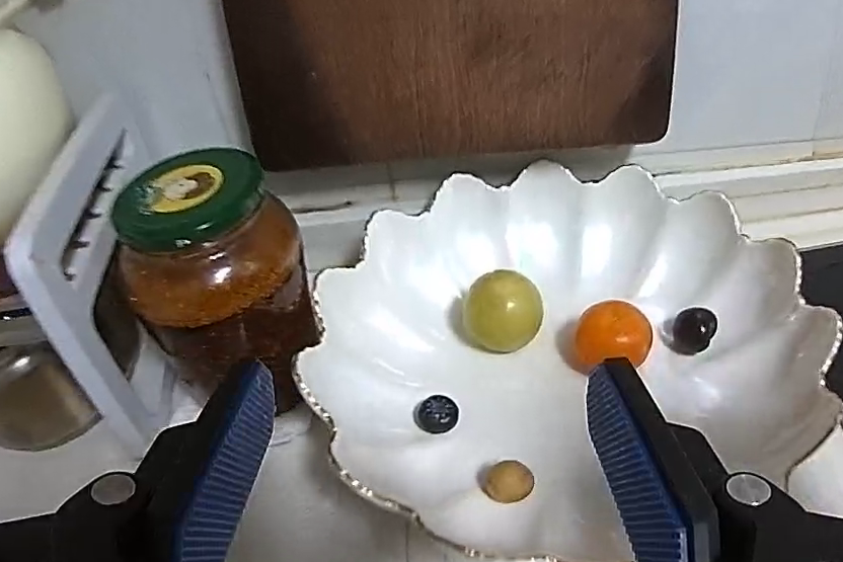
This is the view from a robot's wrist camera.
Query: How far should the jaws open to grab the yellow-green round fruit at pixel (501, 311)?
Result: 5.0 cm.
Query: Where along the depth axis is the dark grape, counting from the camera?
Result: 33.9 cm.
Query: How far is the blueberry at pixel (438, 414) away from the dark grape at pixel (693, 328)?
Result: 15.7 cm.
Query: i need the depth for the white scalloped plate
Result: 30.7 cm.
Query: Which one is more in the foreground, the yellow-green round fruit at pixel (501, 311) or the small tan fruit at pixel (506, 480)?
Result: The small tan fruit.
